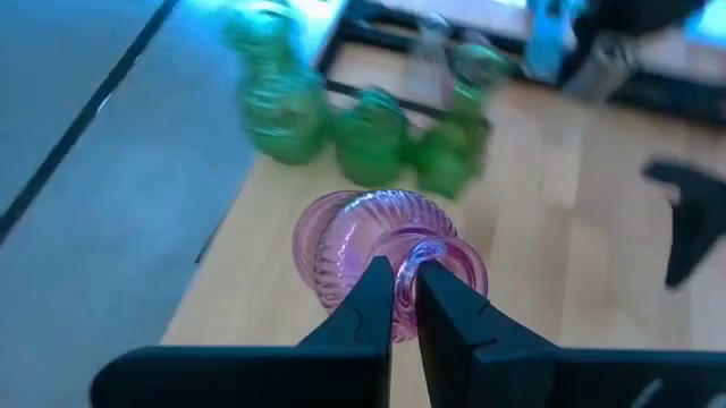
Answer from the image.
Work out how far the surface at (104, 347) is from the camera's viewpoint. [centimeters]
=> ~120.0 centimetres
Estimate depth: the surface at (49, 151). [centimeters]
=> ~151.2 centimetres
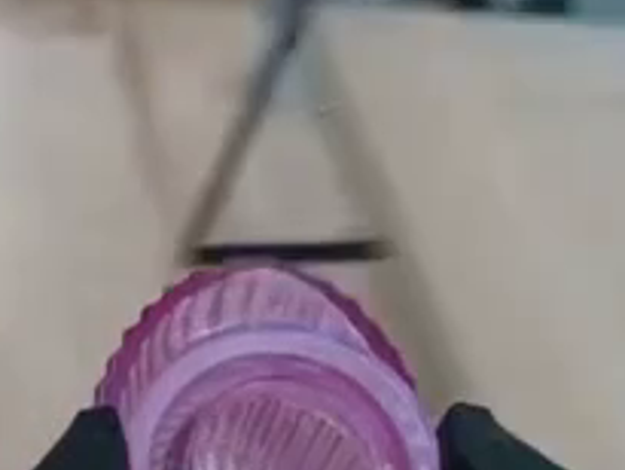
Work out how far the surface at (153, 77) is from the camera's viewpoint. [centimeters]
=> ~52.4 centimetres
Estimate depth: the surface at (452, 288). [centimeters]
=> ~28.8 centimetres
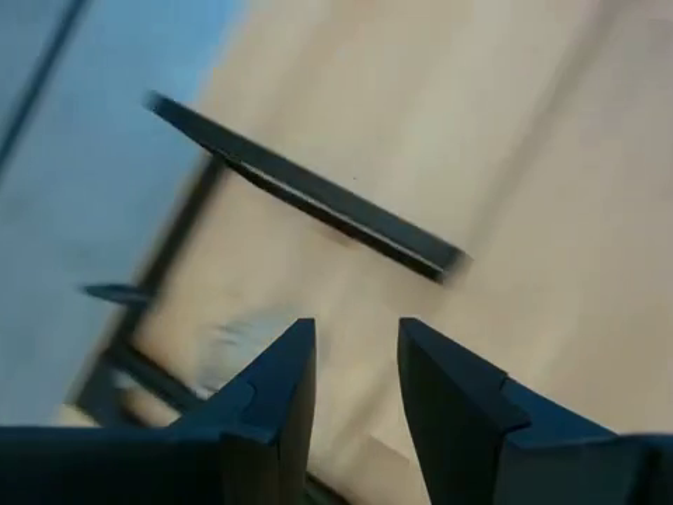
Work out how far the surface at (70, 72) is from the camera's viewpoint. [centimeters]
=> ~149.9 centimetres
Estimate depth: the surface at (244, 341). [centimeters]
=> ~42.6 centimetres
